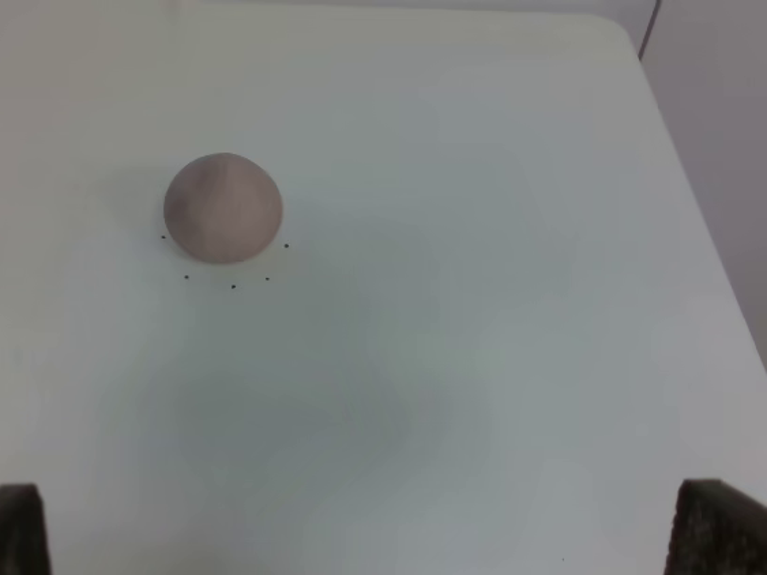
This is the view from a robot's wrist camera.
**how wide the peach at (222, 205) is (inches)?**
Approximately 3 inches.

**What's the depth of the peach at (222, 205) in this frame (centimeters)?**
Estimated at 46 centimeters.

